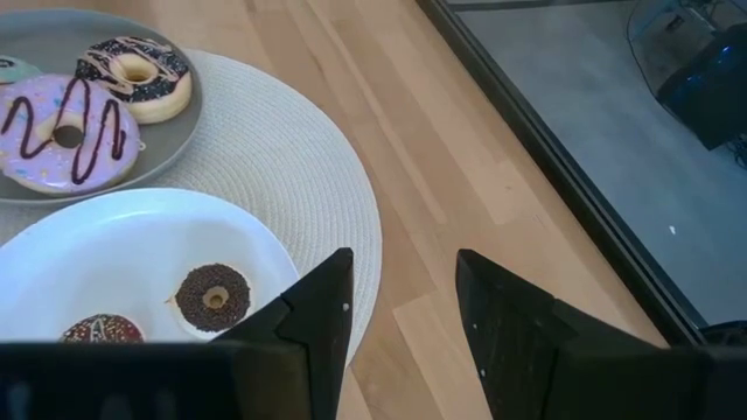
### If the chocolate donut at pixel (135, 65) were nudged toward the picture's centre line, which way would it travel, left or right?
Right.

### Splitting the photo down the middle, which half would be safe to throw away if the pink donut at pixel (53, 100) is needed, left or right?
Right.

